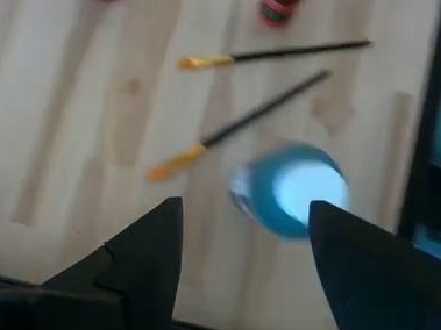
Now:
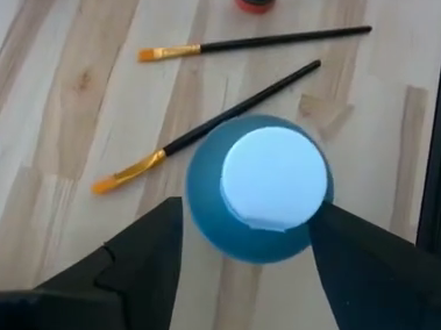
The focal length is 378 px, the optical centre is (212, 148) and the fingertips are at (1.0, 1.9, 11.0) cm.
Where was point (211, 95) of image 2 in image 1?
[239, 98]
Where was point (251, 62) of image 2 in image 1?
[273, 70]
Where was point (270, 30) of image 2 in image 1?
[288, 42]
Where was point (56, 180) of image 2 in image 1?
[116, 169]
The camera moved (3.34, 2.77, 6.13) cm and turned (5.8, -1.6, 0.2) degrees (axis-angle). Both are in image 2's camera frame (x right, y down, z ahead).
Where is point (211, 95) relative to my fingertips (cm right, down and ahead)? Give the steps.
Same point in image 1: (239, 98)
Lens distortion: small
With the camera's turn undone = (239, 98) rotated by (-5.8, 1.6, -0.2) degrees = (249, 136)
Parallax in y = 136 - 95 = 41 px
Pixels from centre = 136 - 148 = -12 px
Depth = (focal length · move down - pixels from centre · move ahead) / parallax = (378 · 2.77 - (-12) · 6.13) / 41 = (1047.06 - (-73.56)) / 41 = 1120.62 / 41 = 27.3 cm
Right of the camera = (x - centre x) · depth / focal length = (211 - 212) · 27.3 / 378 = -0.1 cm
Down from the camera = (y - centre y) · depth / focal length = (95 - 148) · 27.3 / 378 = -3.8 cm
From the fingertips = (right, down, depth) - fingertips = (-0.1, -3.8, 27.3) - (1.0, 1.9, 11.0) = (-1.1, -5.7, 16.3) cm
Between the fingers? no
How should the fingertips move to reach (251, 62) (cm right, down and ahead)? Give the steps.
Same point in image 1: (273, 70)
Lens distortion: small
With the camera's turn undone = (273, 70) rotated by (-5.8, 1.6, -0.2) degrees = (283, 109)
Parallax in y = 109 - 62 = 47 px
Pixels from centre = 109 - 148 = -39 px
Depth = (focal length · move down - pixels from centre · move ahead) / parallax = (378 · 2.77 - (-39) · 6.13) / 47 = (1047.06 - (-239.07)) / 47 = 1286.13 / 47 = 27.4 cm
Right of the camera = (x - centre x) · depth / focal length = (251 - 212) · 27.4 / 378 = 2.8 cm
Down from the camera = (y - centre y) · depth / focal length = (62 - 148) · 27.4 / 378 = -6.2 cm
From the fingertips = (right, down, depth) - fingertips = (2.8, -6.2, 27.4) - (1.0, 1.9, 11.0) = (1.8, -8.1, 16.4) cm
Between the fingers? no
